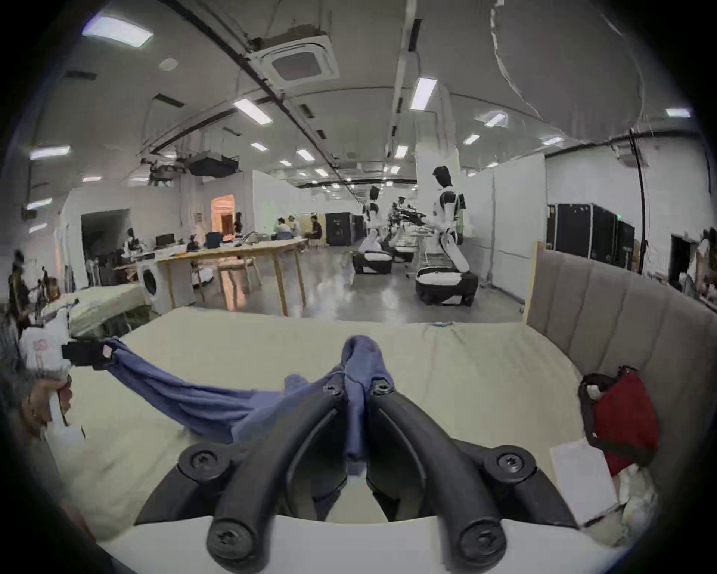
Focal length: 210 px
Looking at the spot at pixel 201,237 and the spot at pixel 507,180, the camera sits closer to the spot at pixel 507,180.
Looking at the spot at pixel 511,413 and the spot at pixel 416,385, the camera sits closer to the spot at pixel 511,413.
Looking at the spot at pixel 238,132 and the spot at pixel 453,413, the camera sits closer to the spot at pixel 453,413.
